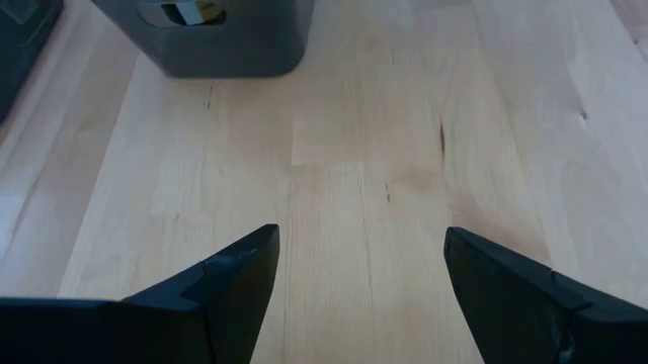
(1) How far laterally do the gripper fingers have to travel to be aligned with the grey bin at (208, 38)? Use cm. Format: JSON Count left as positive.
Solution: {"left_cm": 9}
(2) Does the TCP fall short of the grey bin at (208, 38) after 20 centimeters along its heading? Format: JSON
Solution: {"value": false}
